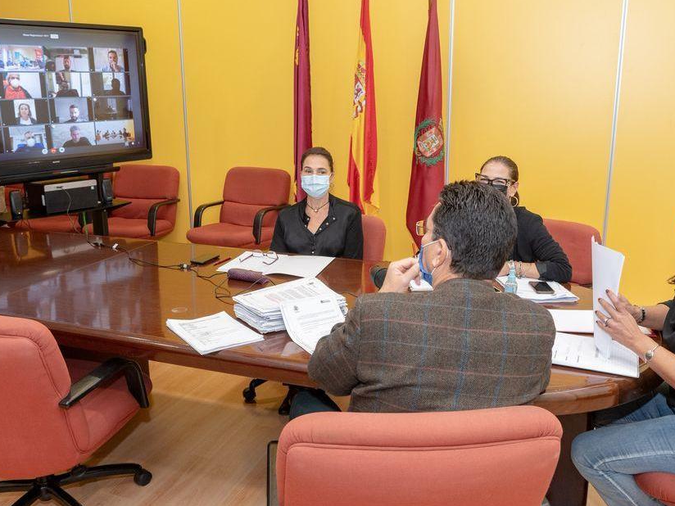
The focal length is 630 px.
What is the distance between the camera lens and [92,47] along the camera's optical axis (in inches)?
151

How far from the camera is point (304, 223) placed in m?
3.11

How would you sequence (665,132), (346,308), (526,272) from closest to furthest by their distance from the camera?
(346,308) → (526,272) → (665,132)

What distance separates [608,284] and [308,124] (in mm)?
3109

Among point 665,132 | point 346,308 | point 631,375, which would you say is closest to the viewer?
point 631,375

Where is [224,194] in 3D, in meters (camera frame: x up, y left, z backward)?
(0.45, 0.85, -4.80)

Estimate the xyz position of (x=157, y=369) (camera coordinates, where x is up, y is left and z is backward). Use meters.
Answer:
(-0.62, 0.96, -3.37)

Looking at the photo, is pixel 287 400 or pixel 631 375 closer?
pixel 631 375

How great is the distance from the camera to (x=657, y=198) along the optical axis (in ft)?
13.1

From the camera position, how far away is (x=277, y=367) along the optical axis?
69.0 inches

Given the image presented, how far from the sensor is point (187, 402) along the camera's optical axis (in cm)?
302

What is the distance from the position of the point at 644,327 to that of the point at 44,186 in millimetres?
3240

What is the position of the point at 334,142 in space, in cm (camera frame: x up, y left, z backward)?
(83, 2, -476)

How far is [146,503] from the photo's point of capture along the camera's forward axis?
2294mm

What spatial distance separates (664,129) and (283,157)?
8.77 feet

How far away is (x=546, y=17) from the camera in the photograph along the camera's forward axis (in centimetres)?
399

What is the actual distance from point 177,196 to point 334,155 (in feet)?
4.37

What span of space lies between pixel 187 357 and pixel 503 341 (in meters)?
0.96

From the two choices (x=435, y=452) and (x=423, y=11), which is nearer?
(x=435, y=452)

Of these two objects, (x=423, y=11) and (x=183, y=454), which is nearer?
(x=183, y=454)

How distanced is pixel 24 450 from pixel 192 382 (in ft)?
4.66

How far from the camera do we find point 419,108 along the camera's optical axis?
4.16m

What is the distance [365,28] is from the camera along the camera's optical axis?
13.6 ft
